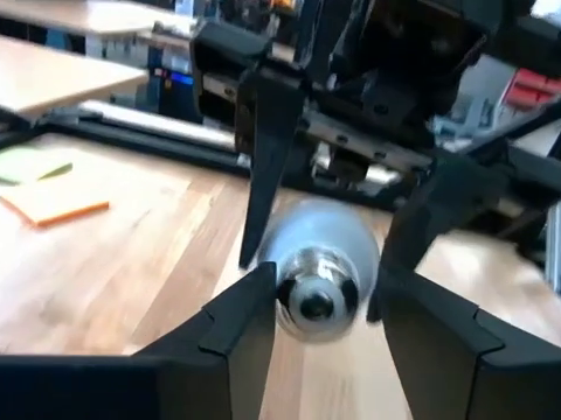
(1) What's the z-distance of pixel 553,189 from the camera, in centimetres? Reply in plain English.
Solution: Along the camera's viewing axis, pixel 553,189 is 15.8 centimetres out.
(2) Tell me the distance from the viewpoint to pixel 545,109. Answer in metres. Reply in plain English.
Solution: The depth of pixel 545,109 is 0.468 metres.
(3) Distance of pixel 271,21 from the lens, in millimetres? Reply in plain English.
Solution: The distance from the camera to pixel 271,21 is 2820 millimetres.
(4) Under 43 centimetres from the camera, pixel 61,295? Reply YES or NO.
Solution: YES
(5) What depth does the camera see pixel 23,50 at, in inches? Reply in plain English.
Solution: Pixel 23,50 sits 40.3 inches from the camera.
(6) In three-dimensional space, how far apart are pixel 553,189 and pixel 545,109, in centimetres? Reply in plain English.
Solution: The vector from pixel 553,189 to pixel 545,109 has a length of 40.1 centimetres.
